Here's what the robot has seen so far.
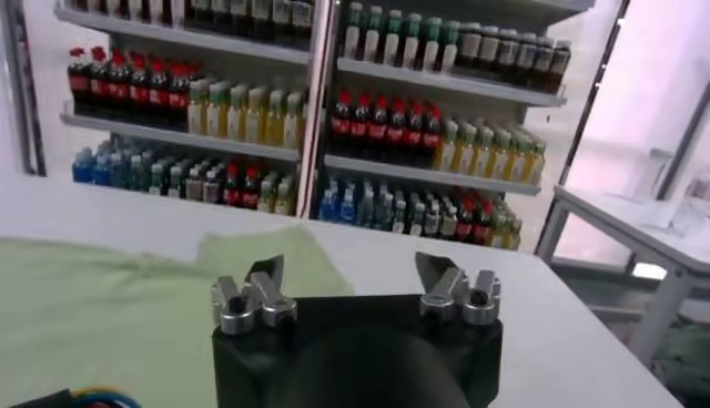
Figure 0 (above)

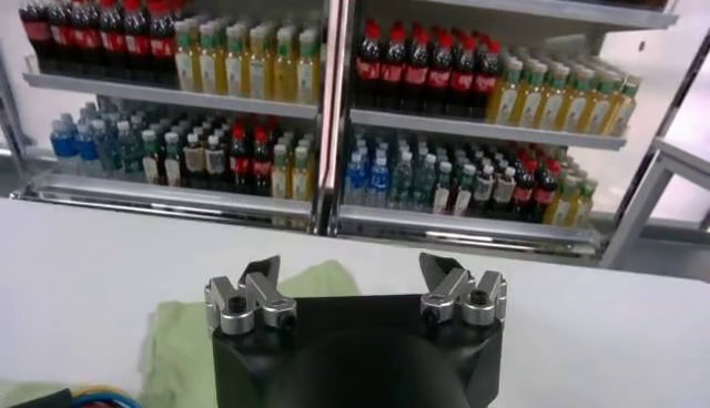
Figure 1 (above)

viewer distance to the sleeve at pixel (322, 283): 33.7 cm
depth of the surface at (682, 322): 35.2 cm
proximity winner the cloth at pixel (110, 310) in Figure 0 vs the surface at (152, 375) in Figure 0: the surface at (152, 375) in Figure 0
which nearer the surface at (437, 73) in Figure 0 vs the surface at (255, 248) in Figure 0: the surface at (255, 248) in Figure 0
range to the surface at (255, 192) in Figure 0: 148.1 cm
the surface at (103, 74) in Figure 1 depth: 111.6 cm
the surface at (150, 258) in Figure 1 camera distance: 34.1 cm
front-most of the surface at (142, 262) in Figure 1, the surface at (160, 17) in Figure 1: the surface at (142, 262) in Figure 1
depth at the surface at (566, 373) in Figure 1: 28.5 cm
